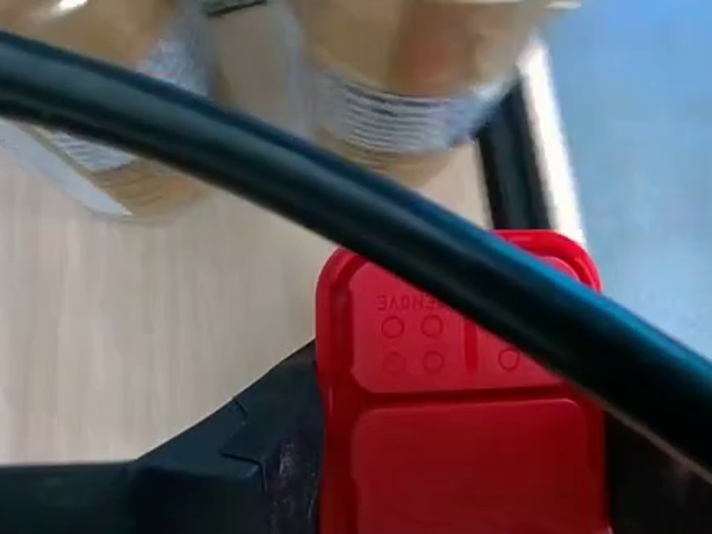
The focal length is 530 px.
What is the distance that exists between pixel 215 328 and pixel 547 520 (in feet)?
0.402

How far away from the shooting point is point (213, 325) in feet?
0.574

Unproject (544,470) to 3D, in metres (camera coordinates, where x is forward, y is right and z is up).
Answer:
(0.080, 0.029, -0.032)

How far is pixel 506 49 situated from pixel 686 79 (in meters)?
1.214

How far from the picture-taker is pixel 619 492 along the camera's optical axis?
77 mm

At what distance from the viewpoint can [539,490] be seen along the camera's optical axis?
0.080 m

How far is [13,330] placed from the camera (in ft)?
0.559

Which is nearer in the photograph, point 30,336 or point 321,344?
point 321,344

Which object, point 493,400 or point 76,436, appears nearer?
point 493,400

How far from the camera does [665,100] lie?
3.377 ft

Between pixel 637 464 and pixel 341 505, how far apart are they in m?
0.044

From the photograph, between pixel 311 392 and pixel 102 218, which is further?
pixel 102 218

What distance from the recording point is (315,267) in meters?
0.181

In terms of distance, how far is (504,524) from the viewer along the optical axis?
80 millimetres

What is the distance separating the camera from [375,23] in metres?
0.084

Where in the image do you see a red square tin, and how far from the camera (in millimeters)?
(465, 434), 80 millimeters

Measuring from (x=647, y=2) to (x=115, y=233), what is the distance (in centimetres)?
125.1

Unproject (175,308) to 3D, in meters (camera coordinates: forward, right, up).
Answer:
(0.175, -0.057, -0.013)
